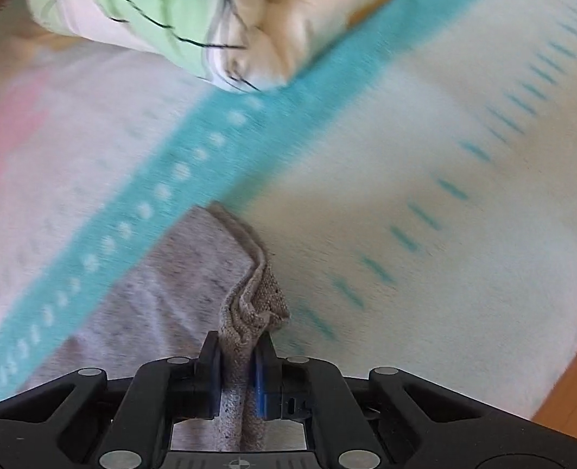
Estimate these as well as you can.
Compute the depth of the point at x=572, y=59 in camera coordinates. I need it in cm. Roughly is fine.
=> 23cm from the camera.
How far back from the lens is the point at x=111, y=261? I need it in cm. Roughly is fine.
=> 25cm, roughly.
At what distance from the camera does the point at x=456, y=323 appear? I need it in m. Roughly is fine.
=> Its depth is about 0.18m.
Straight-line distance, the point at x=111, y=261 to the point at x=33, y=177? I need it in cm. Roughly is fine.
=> Straight line: 16cm.
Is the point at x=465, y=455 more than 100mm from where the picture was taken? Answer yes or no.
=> no
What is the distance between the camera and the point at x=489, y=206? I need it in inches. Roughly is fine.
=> Roughly 8in from the viewpoint.
